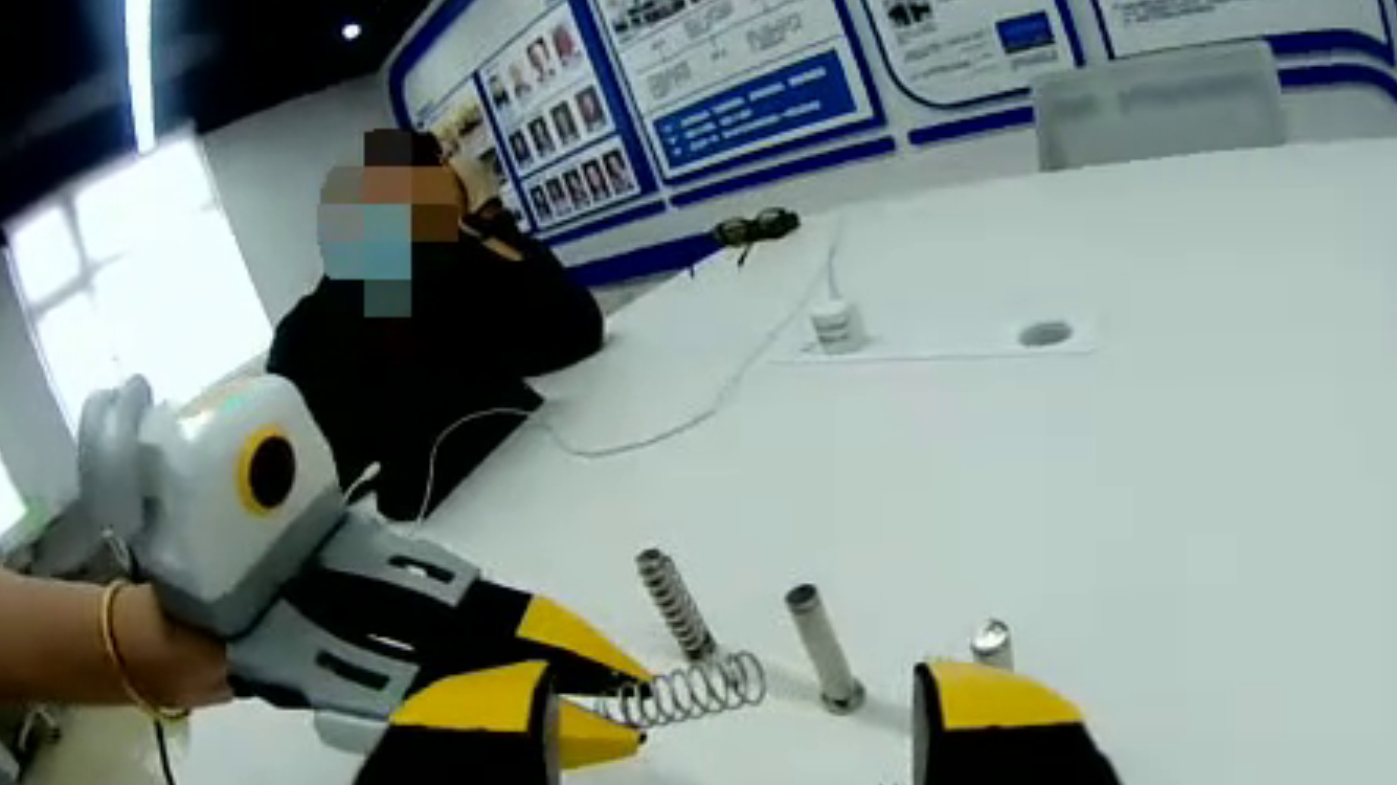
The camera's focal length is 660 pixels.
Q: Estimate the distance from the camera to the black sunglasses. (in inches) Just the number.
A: 43.6
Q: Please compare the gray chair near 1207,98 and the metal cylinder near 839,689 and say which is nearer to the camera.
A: metal cylinder
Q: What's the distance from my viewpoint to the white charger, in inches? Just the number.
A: 20.8
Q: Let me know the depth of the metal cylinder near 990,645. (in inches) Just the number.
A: 6.3
